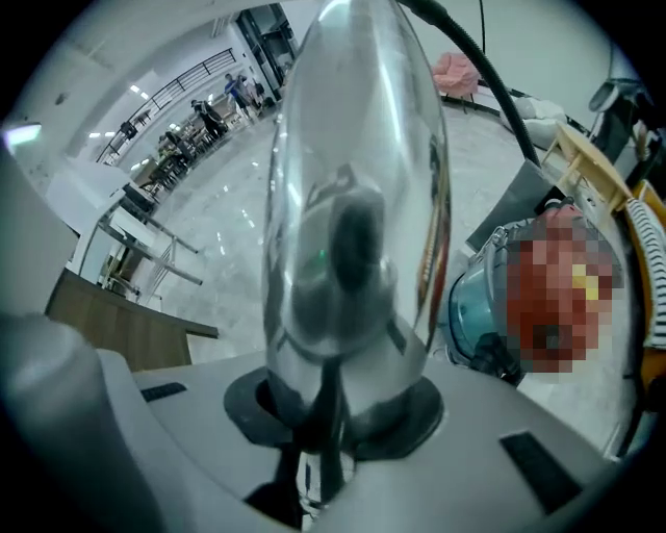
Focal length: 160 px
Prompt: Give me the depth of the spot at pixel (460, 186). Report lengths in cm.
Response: Its depth is about 67.7 cm.

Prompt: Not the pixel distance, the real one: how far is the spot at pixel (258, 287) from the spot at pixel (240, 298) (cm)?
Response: Close to 12.2 cm.

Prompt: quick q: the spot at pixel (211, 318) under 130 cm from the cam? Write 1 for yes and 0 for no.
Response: 1

